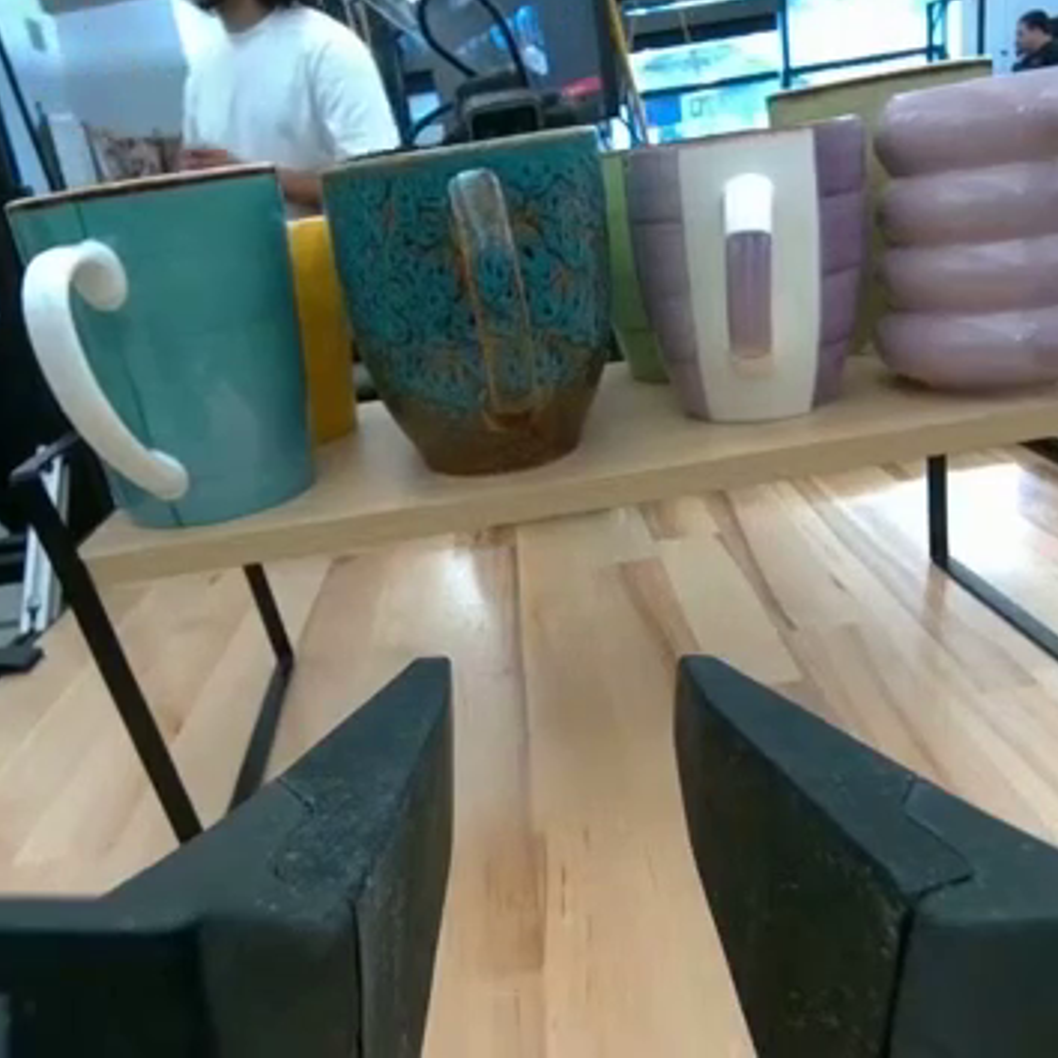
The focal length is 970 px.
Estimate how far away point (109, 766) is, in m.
0.493
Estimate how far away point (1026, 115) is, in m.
0.309
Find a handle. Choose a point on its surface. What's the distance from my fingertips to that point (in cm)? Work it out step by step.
Where the fingertips would meet: at (586, 690), depth ≈ 10.9 cm
Handle: at (479, 216), depth ≈ 30.0 cm
Forward = object depth − fingertip depth = 30.0 − 10.9 = 19.1 cm
Right of the fingertips ≈ -1.4 cm
Down from the fingertips ≈ -11.4 cm
Total distance = √(forward² + right² + down²) = √(19.1² + (-1.4)² + (-11.4)²) = 22.3 cm
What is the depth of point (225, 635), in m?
0.630
